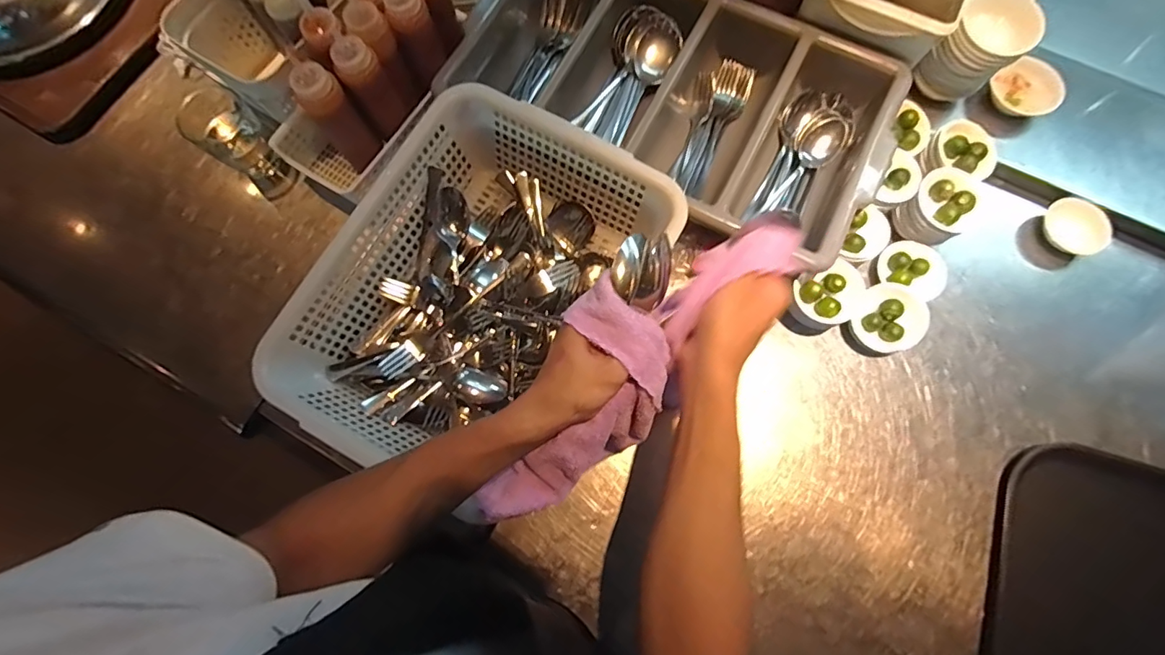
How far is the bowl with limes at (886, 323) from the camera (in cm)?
58.0
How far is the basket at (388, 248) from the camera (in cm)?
54.7
